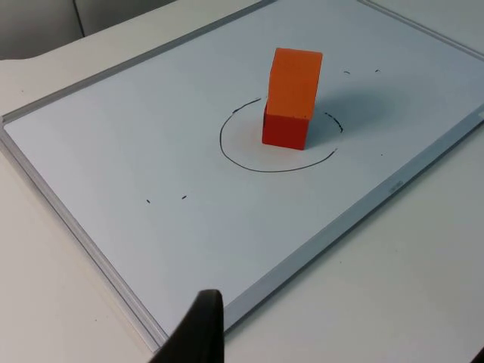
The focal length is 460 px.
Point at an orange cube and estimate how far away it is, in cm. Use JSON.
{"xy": [296, 68], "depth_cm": 47.6}
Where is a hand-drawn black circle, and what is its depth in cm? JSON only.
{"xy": [221, 135], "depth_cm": 54.7}
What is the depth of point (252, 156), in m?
0.525
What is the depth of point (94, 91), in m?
0.609
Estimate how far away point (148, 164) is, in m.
0.520
